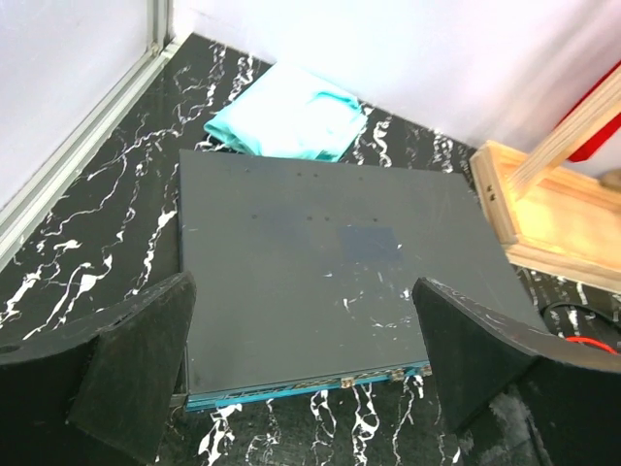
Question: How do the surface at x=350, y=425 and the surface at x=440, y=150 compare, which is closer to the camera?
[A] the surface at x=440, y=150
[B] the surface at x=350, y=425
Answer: B

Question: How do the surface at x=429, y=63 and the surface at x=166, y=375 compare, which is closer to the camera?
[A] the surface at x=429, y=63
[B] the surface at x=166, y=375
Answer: B

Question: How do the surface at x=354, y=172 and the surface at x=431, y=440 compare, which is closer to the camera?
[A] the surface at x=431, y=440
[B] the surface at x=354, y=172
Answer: A

